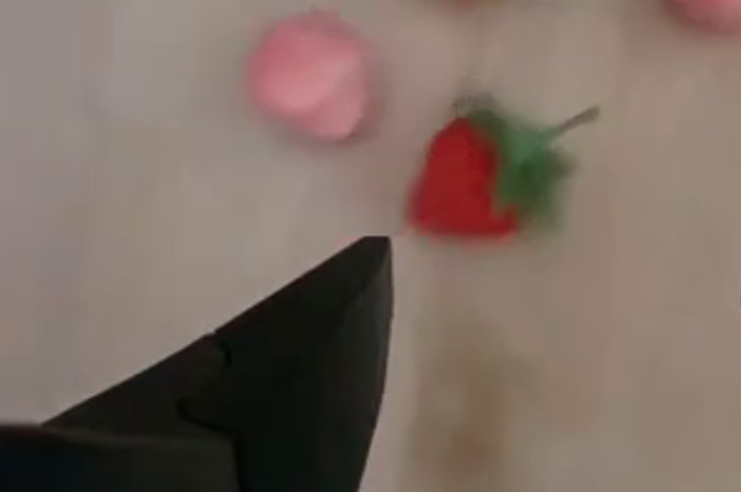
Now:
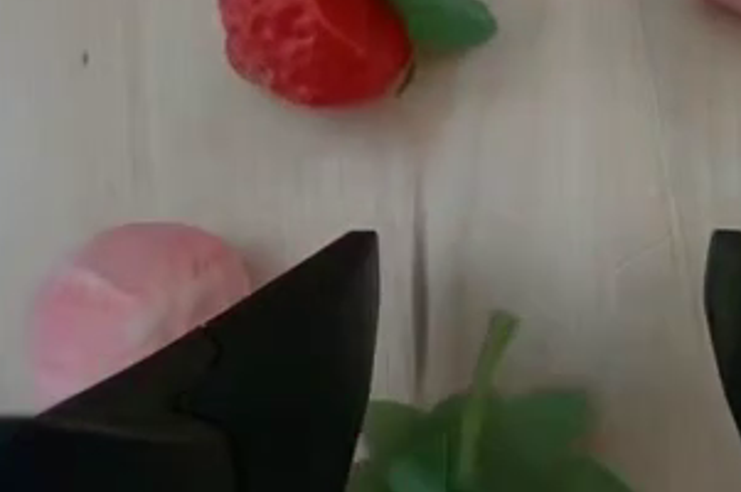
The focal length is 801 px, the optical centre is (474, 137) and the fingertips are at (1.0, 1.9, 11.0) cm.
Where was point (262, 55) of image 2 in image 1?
out of view
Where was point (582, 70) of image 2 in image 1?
[588, 9]
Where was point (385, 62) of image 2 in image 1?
out of view
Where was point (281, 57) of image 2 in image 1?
out of view
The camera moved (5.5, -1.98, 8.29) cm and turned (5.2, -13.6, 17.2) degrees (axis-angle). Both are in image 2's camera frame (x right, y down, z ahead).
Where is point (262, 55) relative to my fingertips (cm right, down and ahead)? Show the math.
Match in image 1: out of view, so can't triangulate
Estimated depth ≈ 11.5 cm
Right of the camera = (x − centre x) × depth ÷ focal length = (262 − 474) × 11.5 ÷ 801 = -3.0 cm
Down from the camera = (y − centre y) × depth ÷ focal length = (55 − 137) × 11.5 ÷ 801 = -1.2 cm
From the fingertips = (right, down, depth) − fingertips = (-3.0, -1.2, 11.5) − (1.0, 1.9, 11.0) = (-4.0, -3.1, 0.5) cm
Between the fingers? no
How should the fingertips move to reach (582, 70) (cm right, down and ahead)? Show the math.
Match in image 1: (588, 9)
Lens distortion: small
Without the rotation = (588, 9) rotated by (-5.2, 13.6, -17.2) degrees = (752, 18)
Disparity in x = 752 − 582 = 170 px
Pixels from centre = 752 − 474 = 278 px
Depth = (focal length × move right − pixels from centre × move ahead) ÷ disparity = (801 × 5.5 − 278 × 8.29) ÷ 170 = (4405.5 − 2304.62) ÷ 170 = 2100.88 ÷ 170 = 12.4 cm
Right of the camera = (x − centre x) × depth ÷ focal length = (582 − 474) × 12.4 ÷ 801 = 1.7 cm
Down from the camera = (y − centre y) × depth ÷ focal length = (70 − 137) × 12.4 ÷ 801 = -1.0 cm
From the fingertips = (right, down, depth) − fingertips = (1.7, -1.0, 12.4) − (1.0, 1.9, 11.0) = (0.7, -2.9, 1.4) cm
Between the fingers? no
